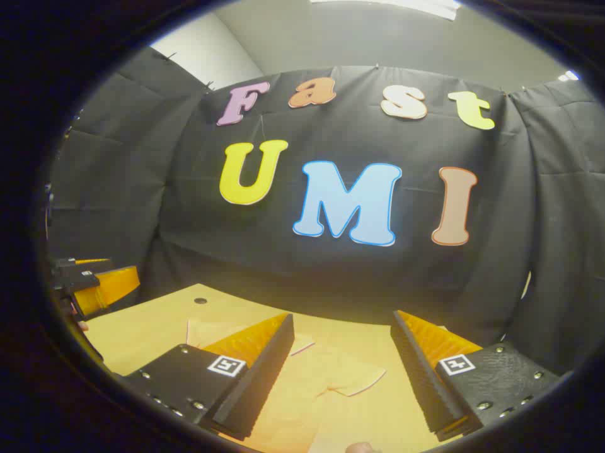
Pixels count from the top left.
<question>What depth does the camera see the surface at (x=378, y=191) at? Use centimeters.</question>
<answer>60 centimetres.</answer>
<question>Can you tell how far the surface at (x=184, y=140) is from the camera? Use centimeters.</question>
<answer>87 centimetres.</answer>
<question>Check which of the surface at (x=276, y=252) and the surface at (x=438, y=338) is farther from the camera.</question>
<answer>The surface at (x=276, y=252).</answer>
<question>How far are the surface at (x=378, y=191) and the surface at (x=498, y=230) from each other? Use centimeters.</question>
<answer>48 centimetres.</answer>
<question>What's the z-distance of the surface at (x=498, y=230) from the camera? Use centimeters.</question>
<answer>45 centimetres.</answer>
